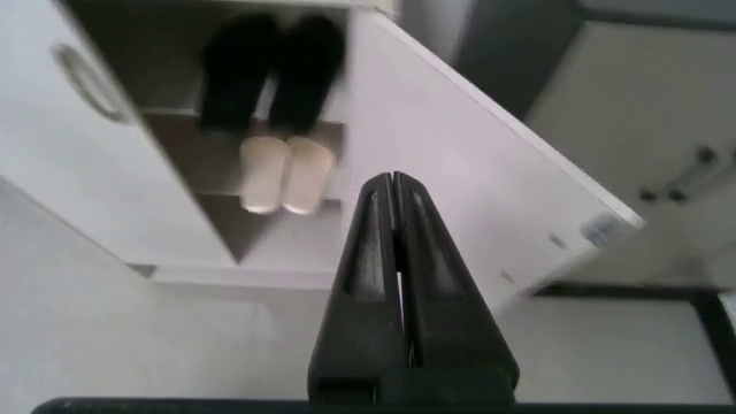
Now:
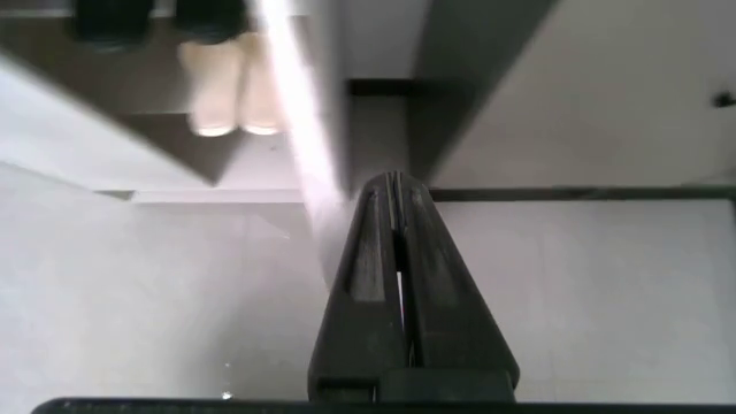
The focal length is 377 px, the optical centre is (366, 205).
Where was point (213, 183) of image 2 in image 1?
[238, 261]
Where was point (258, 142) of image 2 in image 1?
[282, 229]
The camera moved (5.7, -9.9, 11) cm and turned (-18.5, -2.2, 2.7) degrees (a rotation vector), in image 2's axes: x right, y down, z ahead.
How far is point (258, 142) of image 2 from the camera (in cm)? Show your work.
In image 1: (282, 229)
Lens distortion: small
Corrected for the turn = (282, 229) rotated by (18.5, 2.2, -2.7) degrees = (293, 109)
Shift in x = 293 - 258 = 35 px
Pixels from centre = 293 - 366 = -73 px
Depth = (focal length · move right - pixels from centre · move ahead) / shift = (377 · 5.7 - (-73) · 11) / 35 = (2148.9 - (-803)) / 35 = 2951.9 / 35 = 84.3 cm
